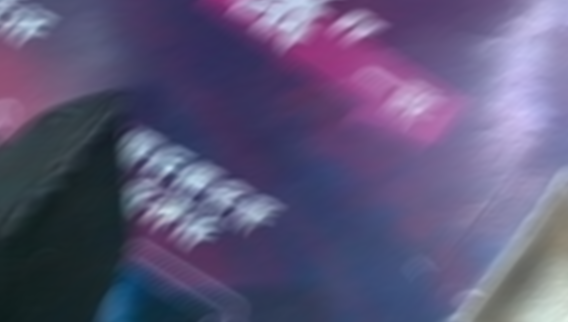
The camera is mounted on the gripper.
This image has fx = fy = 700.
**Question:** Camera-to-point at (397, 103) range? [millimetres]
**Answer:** 125

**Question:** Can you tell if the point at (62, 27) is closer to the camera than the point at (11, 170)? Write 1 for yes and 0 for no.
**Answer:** 0

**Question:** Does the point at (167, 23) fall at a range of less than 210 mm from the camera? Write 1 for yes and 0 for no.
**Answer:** 1

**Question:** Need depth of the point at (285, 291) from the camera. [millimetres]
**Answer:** 118

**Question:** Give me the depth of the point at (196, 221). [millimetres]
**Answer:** 110

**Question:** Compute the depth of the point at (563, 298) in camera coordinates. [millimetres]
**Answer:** 119

